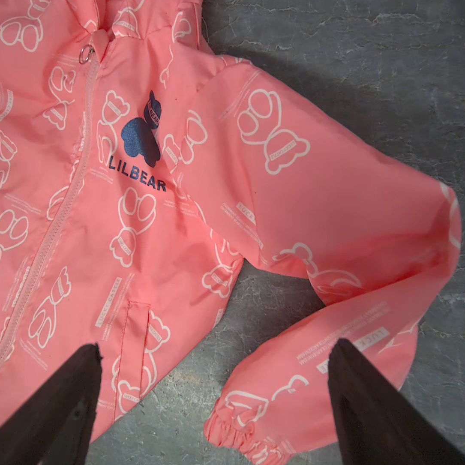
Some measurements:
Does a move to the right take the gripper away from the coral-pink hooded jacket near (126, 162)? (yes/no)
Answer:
Yes.
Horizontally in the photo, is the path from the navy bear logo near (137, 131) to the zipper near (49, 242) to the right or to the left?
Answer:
Left.
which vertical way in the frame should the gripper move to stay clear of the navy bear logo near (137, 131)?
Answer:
Down.
